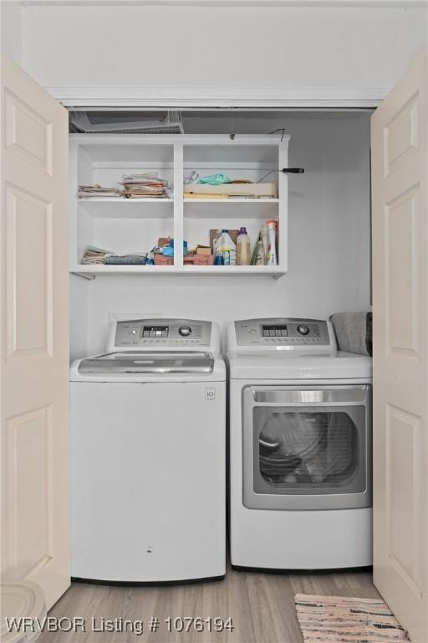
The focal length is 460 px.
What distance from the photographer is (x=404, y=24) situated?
191cm

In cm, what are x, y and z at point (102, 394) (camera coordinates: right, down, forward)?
(-47, 31, 193)

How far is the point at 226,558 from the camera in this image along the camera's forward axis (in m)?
2.17

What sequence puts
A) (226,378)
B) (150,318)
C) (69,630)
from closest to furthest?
(69,630), (226,378), (150,318)

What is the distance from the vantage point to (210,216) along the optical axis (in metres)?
2.72

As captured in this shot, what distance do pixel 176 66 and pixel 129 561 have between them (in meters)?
2.05

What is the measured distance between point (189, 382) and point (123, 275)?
1054mm

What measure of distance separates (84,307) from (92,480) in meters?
1.08

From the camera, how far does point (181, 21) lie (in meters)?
1.90

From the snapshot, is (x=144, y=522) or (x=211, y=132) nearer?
(x=144, y=522)

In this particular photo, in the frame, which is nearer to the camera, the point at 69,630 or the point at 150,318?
the point at 69,630

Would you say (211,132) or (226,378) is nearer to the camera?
(226,378)

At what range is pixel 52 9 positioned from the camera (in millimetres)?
1908

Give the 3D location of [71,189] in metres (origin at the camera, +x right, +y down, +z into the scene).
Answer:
(-0.74, -0.68, 2.39)

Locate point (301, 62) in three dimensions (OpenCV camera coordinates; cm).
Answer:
(36, -107, 192)

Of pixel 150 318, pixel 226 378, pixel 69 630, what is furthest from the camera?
pixel 150 318

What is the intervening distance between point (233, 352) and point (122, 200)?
3.25 ft

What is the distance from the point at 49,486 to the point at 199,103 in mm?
1658

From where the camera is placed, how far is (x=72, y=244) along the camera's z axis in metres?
2.40

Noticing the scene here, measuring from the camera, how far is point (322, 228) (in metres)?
2.82

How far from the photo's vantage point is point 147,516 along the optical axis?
1.91 meters

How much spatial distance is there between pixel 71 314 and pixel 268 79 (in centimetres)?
145

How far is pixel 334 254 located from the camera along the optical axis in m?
2.82
